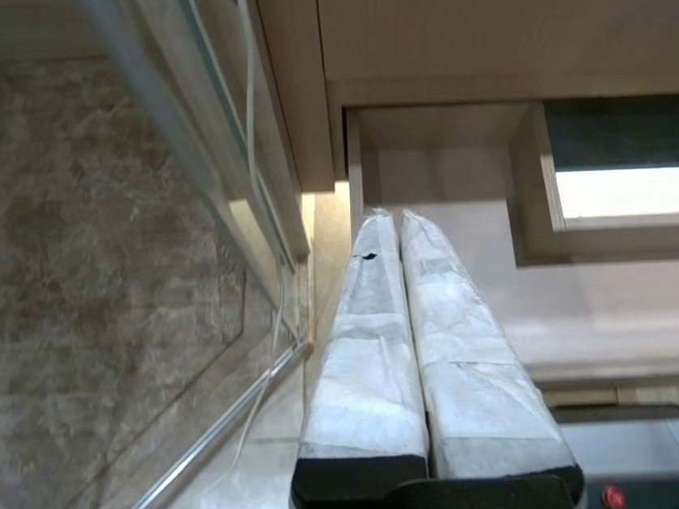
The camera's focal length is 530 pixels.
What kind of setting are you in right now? Indoors, beside wooden cabinetry
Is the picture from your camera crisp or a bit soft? A bit soft
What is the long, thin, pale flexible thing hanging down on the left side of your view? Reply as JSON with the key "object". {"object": "cable"}
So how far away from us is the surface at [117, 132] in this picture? About 117.2cm.
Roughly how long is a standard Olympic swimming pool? 50 metres
